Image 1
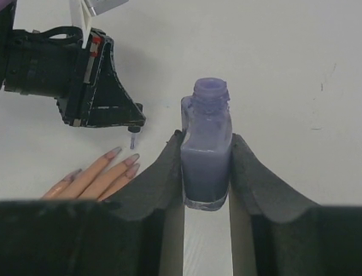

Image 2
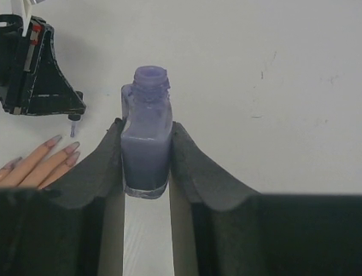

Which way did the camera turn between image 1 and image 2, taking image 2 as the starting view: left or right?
left
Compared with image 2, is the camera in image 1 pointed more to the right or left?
left
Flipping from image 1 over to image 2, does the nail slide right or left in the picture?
left
